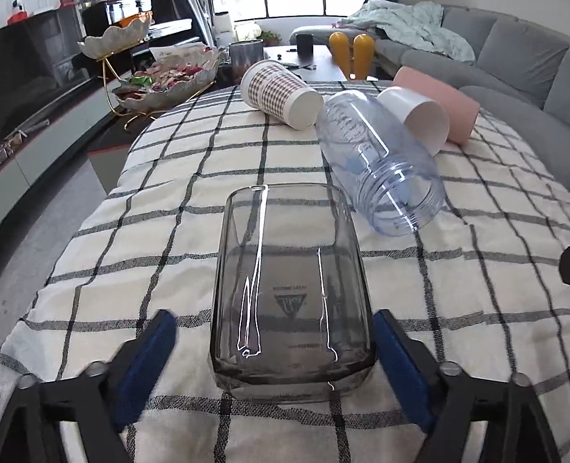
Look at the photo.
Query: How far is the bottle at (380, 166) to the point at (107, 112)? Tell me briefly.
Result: approx 211.5 centimetres
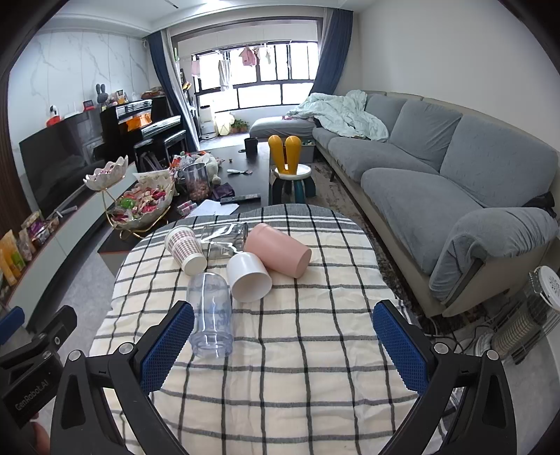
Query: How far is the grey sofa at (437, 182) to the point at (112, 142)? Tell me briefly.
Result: approx 297.1 centimetres
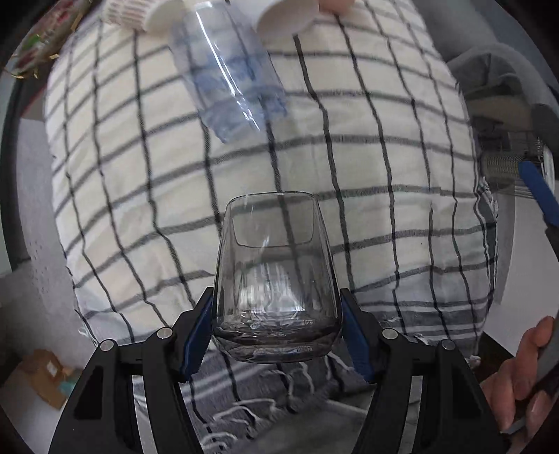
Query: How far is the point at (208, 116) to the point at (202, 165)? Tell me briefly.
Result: approx 4.7 centimetres
